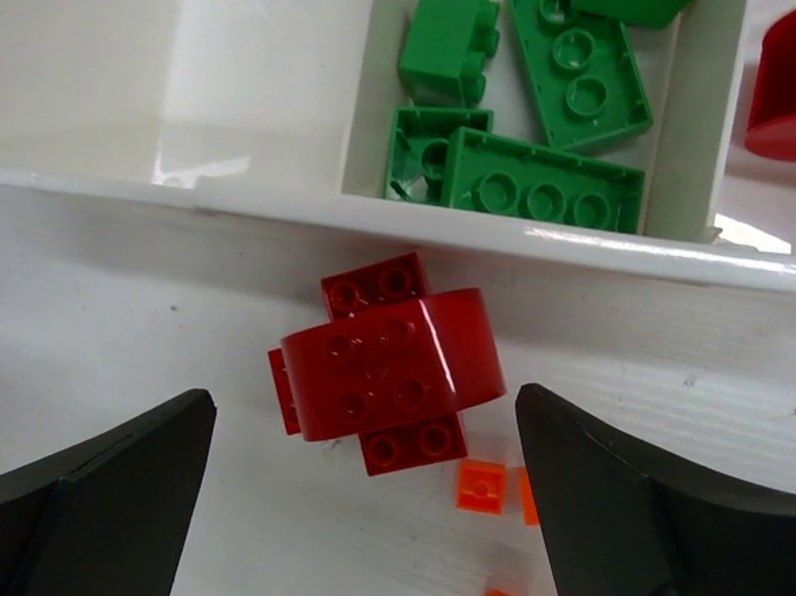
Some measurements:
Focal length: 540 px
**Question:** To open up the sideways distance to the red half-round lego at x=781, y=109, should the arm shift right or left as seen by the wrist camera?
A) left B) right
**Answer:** A

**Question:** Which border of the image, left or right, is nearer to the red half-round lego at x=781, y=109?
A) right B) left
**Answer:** A

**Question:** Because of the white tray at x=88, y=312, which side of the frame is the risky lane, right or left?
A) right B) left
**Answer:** B

